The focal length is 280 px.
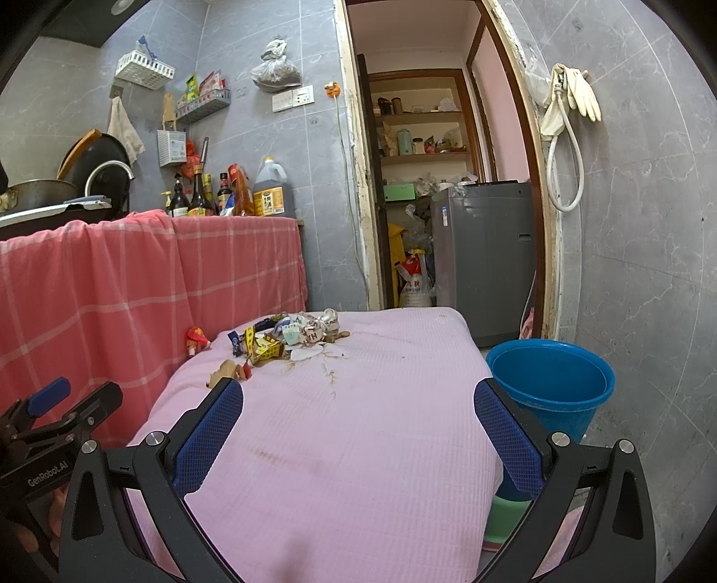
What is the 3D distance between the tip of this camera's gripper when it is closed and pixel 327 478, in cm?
11.1

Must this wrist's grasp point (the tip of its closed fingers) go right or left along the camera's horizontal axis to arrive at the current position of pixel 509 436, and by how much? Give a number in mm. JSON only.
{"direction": "right", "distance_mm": 50}

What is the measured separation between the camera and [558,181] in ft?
2.451

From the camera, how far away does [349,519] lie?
0.142m

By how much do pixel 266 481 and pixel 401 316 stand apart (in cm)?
40.1

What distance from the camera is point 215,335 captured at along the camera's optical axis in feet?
1.698

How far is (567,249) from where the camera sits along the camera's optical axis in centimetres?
80.3

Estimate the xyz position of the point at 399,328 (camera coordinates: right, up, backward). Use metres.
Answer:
(0.073, -0.048, -0.454)

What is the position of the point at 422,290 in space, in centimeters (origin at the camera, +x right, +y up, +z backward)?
(46.1, 6.2, -185.5)

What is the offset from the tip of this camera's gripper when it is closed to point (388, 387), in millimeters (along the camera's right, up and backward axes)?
(35, -58, -157)

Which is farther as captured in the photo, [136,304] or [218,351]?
[218,351]

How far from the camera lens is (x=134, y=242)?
288 mm

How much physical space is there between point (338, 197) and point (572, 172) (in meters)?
0.909

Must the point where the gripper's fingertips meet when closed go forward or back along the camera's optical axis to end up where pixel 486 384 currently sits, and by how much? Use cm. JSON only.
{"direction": "back", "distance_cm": 3.3}

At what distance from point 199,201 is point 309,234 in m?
0.427

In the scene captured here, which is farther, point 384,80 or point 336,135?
point 384,80

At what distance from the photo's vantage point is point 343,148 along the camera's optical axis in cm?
87.6

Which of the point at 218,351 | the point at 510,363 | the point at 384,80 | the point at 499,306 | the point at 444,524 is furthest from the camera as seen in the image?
the point at 384,80

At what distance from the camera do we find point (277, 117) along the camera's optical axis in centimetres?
87.0

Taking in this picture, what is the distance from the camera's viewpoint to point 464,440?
201mm

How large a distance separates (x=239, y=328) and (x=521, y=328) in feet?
4.344

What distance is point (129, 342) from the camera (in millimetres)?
272

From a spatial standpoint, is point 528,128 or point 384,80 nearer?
point 528,128

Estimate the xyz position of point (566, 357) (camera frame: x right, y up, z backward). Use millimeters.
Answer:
(458, -125, -460)

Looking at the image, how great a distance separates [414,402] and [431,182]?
206.9 cm

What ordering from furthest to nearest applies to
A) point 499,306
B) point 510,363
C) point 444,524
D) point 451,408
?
1. point 499,306
2. point 510,363
3. point 451,408
4. point 444,524

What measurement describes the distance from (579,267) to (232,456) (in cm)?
117.4
